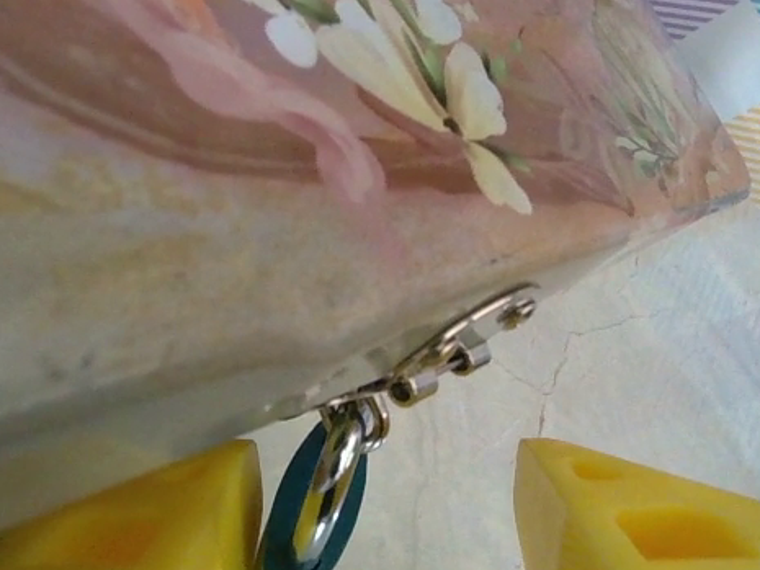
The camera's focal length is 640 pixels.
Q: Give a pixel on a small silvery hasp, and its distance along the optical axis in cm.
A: (x=466, y=335), 7 centimeters
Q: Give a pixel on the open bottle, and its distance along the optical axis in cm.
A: can't see any open bottle
